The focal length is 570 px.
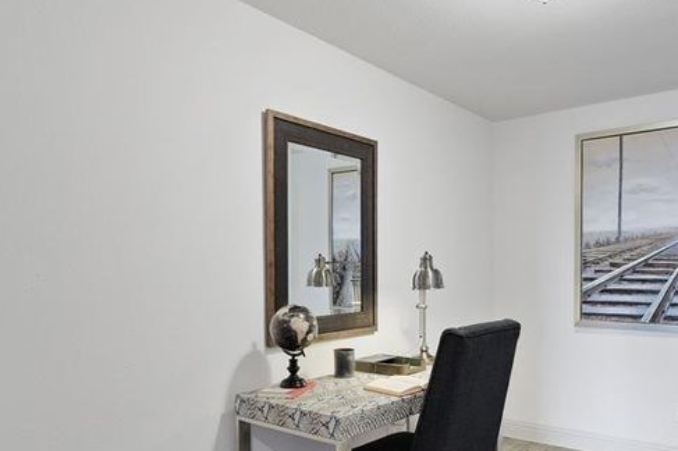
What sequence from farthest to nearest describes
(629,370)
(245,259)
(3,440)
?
(629,370)
(245,259)
(3,440)

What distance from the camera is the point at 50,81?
80.0 inches

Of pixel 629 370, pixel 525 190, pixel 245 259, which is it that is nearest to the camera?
pixel 245 259

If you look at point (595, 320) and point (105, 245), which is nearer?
point (105, 245)

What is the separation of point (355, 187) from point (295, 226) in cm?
49

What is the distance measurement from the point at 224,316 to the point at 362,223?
0.98 meters

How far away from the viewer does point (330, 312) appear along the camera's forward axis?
290cm

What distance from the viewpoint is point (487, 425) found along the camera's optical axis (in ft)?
7.41

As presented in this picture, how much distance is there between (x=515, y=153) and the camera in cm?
421

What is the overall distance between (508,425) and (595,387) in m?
0.73

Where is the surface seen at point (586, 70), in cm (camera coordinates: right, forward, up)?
(141, 319, 88)

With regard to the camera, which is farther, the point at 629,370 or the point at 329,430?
the point at 629,370

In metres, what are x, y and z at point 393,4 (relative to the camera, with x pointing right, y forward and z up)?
(0.25, 2.54, 0.93)

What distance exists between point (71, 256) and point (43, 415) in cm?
51

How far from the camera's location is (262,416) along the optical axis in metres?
2.30

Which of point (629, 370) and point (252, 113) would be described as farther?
point (629, 370)

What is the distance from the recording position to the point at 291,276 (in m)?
2.72

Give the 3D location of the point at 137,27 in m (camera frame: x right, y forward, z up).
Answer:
(-0.70, 2.27, 0.70)

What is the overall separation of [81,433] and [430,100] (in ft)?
8.90

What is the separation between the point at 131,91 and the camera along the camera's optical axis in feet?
7.32

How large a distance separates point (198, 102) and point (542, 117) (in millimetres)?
2640

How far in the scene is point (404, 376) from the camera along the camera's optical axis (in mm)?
2646

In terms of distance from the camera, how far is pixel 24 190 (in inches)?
76.4
